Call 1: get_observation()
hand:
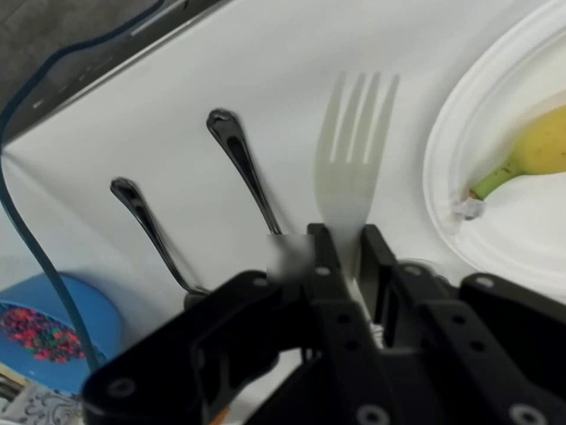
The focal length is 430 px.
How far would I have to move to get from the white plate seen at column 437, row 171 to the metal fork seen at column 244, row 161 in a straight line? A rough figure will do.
Approximately 13 centimetres.

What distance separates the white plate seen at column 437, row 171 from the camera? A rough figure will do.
It's roughly 28 centimetres from the lens.

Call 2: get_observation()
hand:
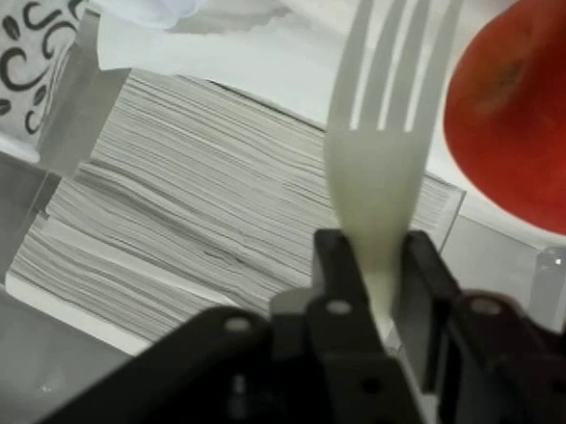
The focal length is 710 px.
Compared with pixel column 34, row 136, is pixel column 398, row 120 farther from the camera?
Nope.

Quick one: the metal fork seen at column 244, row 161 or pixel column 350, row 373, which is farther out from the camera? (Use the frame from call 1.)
The metal fork seen at column 244, row 161 is more distant.

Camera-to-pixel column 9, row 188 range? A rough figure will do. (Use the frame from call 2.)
It's roughly 57 centimetres from the lens.

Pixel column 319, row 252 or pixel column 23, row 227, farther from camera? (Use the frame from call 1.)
I think pixel column 23, row 227.

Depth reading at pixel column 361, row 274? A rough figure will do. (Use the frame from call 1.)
It's 16 centimetres away.

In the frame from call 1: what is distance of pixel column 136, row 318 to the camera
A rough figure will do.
Around 51 centimetres.

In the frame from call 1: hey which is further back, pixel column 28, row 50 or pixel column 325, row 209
The more distant is pixel column 28, row 50.

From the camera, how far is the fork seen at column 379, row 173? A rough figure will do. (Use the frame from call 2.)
The depth is 16 centimetres.

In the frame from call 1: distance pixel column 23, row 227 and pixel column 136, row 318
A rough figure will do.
Approximately 18 centimetres.

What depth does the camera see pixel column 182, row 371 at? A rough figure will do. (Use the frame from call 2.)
It's roughly 11 centimetres from the lens.

